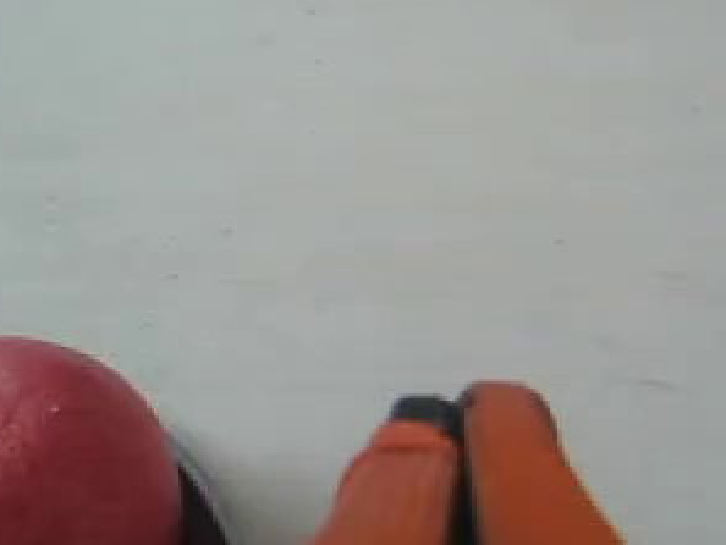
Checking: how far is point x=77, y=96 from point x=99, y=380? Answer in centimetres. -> 22.2 cm
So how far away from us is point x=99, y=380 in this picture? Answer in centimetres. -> 26.9 cm
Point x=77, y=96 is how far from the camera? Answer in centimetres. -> 46.5 cm
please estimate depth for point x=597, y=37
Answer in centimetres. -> 43.5 cm
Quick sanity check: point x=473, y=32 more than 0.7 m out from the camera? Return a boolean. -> false
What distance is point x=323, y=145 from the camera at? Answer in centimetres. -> 41.6 cm
